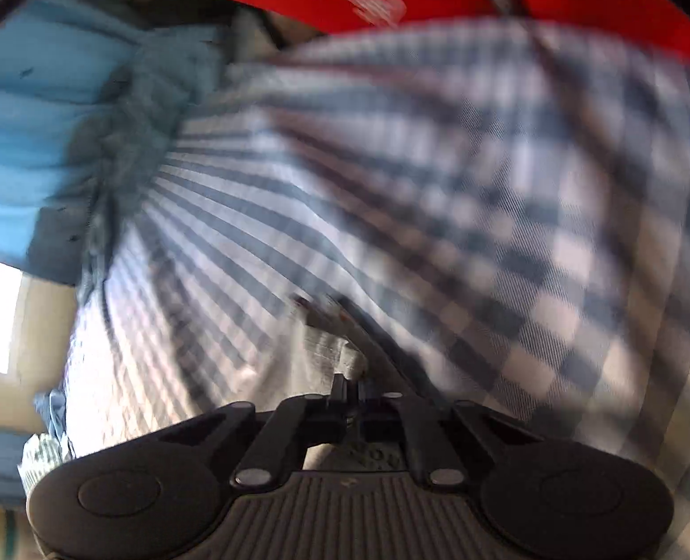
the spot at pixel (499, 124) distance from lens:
17.0 centimeters
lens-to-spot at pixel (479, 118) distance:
17.9 centimeters
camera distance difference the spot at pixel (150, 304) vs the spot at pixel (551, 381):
30.1 centimeters
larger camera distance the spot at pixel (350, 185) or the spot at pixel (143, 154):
the spot at pixel (143, 154)
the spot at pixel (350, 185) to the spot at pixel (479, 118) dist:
9.7 centimeters
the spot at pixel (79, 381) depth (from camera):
74.2 centimeters
